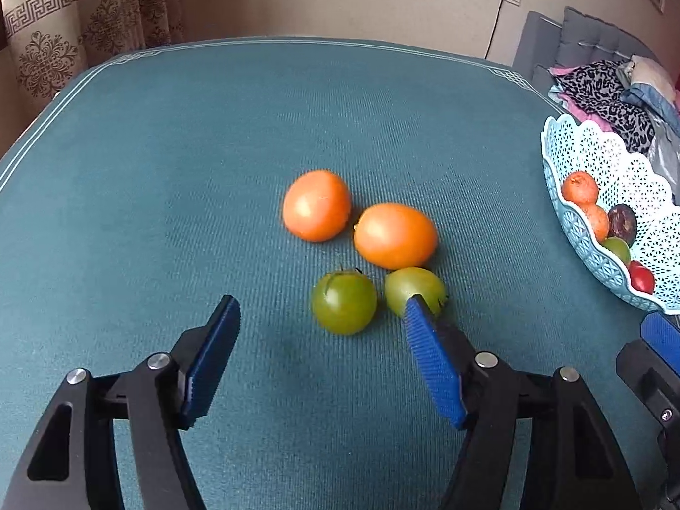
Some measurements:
the green tomato at column 343, row 300 grasp width - 3 centimetres
closer to viewer the teal table cover vs the green tomato at column 343, row 300 - The green tomato
